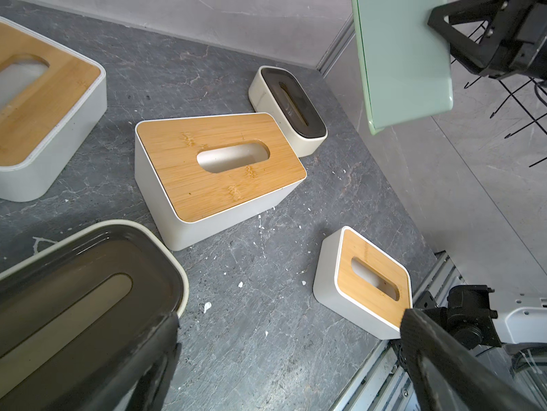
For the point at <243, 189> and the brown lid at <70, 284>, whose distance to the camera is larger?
The point at <243, 189>.

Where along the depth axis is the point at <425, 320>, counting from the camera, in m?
0.083 m.

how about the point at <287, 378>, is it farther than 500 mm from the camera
No.

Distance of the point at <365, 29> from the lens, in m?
0.264 m.

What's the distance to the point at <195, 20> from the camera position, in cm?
53.1 cm.

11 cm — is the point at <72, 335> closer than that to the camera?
No.

